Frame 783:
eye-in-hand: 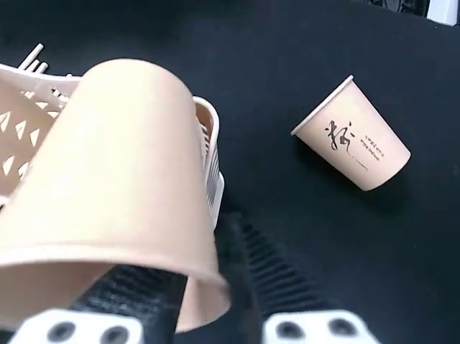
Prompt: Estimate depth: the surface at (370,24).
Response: 0.345 metres

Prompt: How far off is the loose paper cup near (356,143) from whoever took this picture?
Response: 0.261 metres

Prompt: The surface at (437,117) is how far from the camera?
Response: 0.321 metres

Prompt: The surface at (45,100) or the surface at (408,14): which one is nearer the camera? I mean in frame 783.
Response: the surface at (45,100)

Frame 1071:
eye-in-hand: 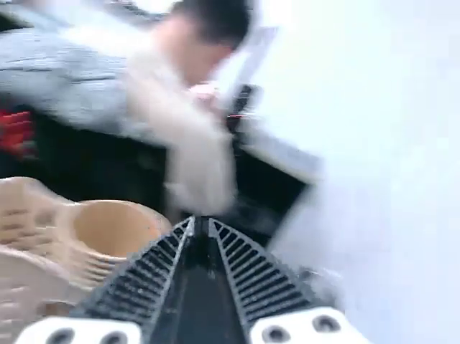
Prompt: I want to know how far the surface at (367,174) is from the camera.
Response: 1.359 metres

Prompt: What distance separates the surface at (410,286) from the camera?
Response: 0.844 metres

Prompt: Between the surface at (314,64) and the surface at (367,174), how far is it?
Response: 0.729 metres

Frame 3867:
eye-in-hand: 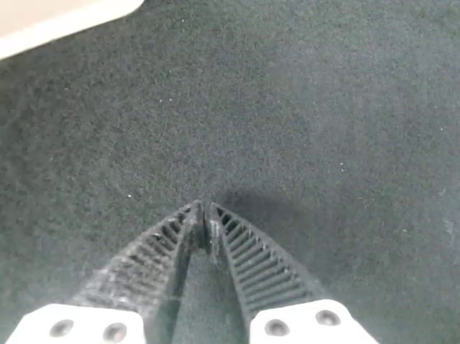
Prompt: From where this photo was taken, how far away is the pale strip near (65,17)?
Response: 0.141 metres

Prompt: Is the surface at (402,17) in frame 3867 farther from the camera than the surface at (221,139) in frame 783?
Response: no

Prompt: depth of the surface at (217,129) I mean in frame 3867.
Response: 0.143 metres

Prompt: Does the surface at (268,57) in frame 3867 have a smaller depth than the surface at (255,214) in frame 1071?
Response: yes

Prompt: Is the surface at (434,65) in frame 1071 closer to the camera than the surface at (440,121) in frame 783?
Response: no

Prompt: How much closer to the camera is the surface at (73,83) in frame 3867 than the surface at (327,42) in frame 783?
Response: 0.204 metres

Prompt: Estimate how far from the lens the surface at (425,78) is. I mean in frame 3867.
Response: 0.158 metres

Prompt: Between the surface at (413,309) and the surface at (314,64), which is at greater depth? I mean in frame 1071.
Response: the surface at (314,64)

